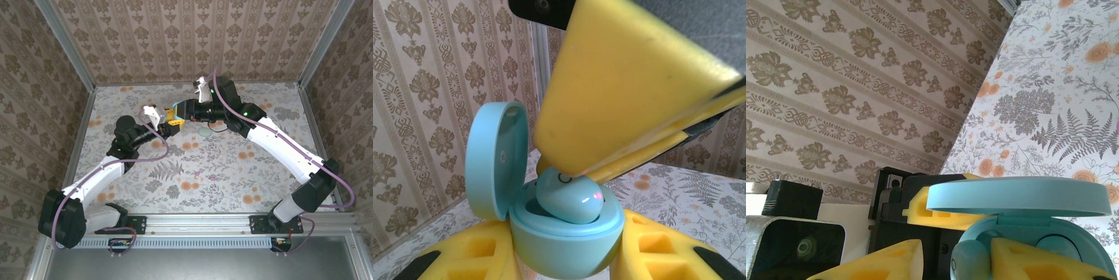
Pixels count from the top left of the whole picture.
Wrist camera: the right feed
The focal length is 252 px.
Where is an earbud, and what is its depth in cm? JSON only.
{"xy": [971, 270], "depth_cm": 8.6}
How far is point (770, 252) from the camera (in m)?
0.094
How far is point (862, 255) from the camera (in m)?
0.141
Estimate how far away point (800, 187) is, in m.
0.119
